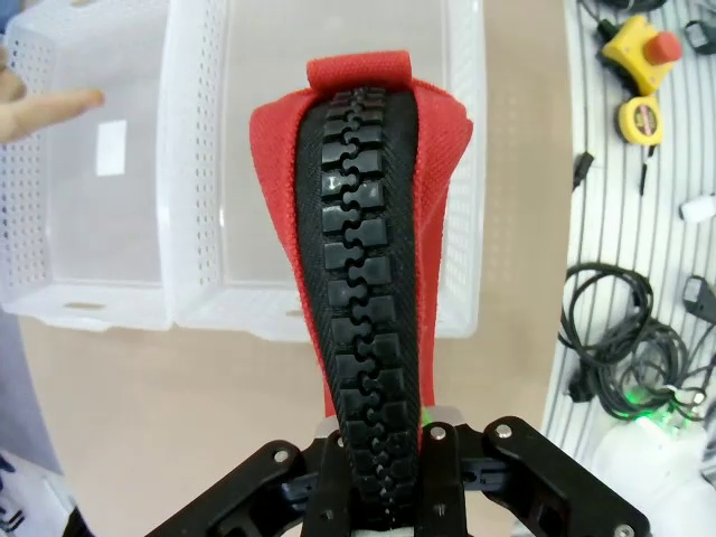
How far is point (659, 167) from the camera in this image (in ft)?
1.392

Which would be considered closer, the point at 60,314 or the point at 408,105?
the point at 408,105

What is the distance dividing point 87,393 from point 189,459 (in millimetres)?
142

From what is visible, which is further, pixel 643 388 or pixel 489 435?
pixel 643 388

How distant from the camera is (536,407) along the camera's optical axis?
1.165 ft

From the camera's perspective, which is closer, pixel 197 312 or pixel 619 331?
pixel 197 312

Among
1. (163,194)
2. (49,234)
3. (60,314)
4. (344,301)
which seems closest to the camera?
(344,301)

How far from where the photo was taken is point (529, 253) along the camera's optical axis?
12.83 inches

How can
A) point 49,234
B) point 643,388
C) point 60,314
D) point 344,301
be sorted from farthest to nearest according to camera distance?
point 643,388, point 49,234, point 60,314, point 344,301

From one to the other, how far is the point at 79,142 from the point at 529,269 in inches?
17.32

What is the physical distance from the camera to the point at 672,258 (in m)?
0.448

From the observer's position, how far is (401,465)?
81 millimetres

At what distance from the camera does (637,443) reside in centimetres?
43.7

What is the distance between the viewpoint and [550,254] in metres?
0.325

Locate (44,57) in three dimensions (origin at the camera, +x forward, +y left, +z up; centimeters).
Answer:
(28.2, 32.8, 22.6)

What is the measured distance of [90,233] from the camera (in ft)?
1.105

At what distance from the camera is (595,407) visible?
494 mm

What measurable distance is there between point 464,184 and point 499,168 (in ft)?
0.209

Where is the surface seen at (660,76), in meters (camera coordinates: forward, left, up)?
(0.348, -0.360, 0.239)

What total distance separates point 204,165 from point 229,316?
12.1 cm

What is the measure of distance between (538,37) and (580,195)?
8.65 inches

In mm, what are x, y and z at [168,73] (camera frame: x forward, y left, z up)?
(236, 133, 140)

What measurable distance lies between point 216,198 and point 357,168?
281 millimetres
